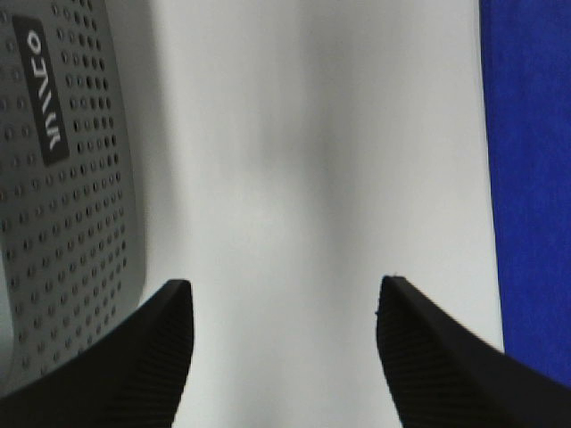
1. What's the distance to the surface at 80,413 from the camera position in metres?
0.062
2. Tell me the distance between the surface at 160,258 and the surface at 13,188. (Unit: metres)
0.152
3. Can you tell how far the surface at 204,386 is from the camera in metres?
0.326
4. Estimate the distance between the camera and the surface at 13,188. (Unit: metres)
0.164
5. Say the depth of the surface at 568,37. (Unit: metres)
0.271
